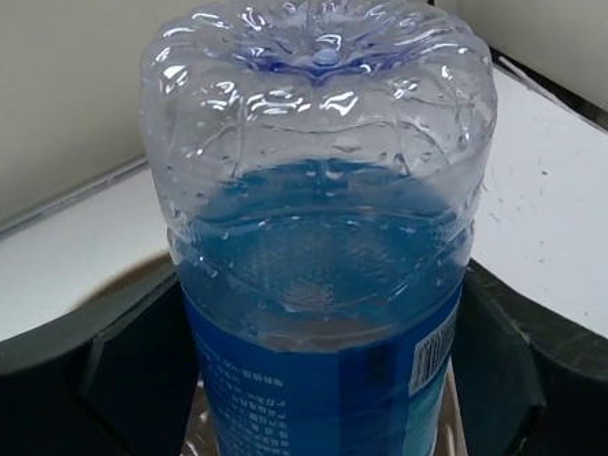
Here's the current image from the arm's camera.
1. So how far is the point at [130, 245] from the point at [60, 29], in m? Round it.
Just about 0.25 metres.
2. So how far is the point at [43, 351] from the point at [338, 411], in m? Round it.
Just about 0.05 metres.
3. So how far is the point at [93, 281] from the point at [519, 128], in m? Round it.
Just about 0.52 metres.
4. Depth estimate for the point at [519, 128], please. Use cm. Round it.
It's about 63 centimetres away.
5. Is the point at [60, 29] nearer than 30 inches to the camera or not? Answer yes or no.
yes
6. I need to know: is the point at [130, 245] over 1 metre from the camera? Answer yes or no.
no
